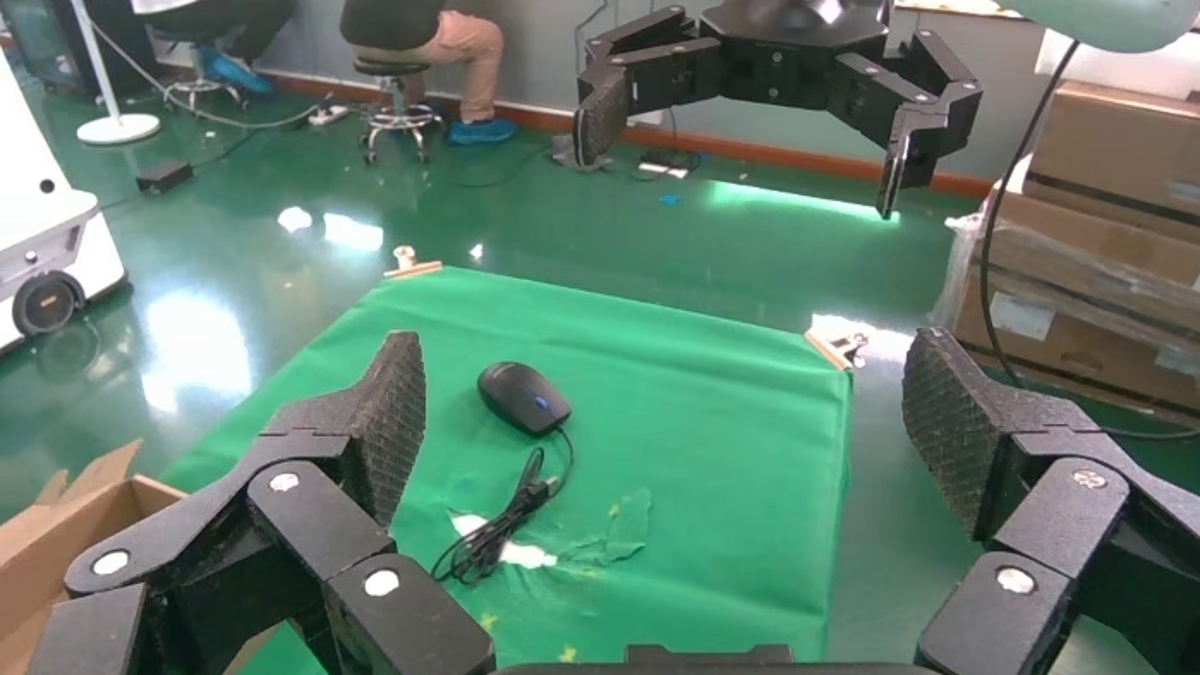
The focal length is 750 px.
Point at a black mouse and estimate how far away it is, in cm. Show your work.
Location: (524, 399)
Endpoints: (502, 417), (543, 376)
Apparent size = √((543 − 502)² + (417 − 376)²) = 58 px
Physical size ≈ 6.1 cm
Depth = focal length × physical size ÷ apparent size = 750 × 6.1 ÷ 58 = 78.9 cm
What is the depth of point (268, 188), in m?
3.042
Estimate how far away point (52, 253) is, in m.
2.142
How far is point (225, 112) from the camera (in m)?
3.723
